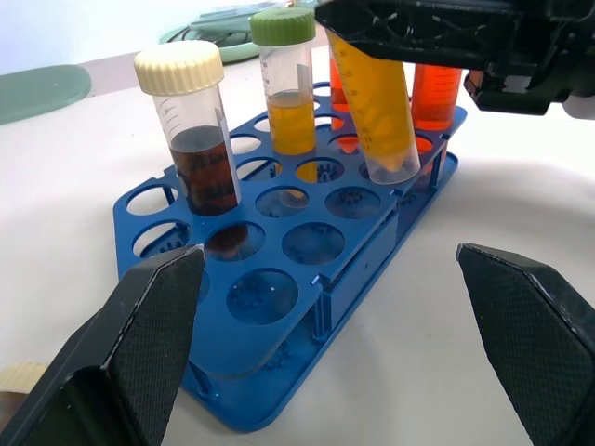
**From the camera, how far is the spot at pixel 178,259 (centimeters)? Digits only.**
8.4

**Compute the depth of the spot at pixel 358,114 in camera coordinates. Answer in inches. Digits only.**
7.1

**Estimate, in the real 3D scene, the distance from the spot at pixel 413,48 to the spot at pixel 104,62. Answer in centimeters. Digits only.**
58.4

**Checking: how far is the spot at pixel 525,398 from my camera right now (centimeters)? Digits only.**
7.4

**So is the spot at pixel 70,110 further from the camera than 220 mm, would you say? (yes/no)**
yes

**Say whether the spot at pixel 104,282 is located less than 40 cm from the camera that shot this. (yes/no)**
yes

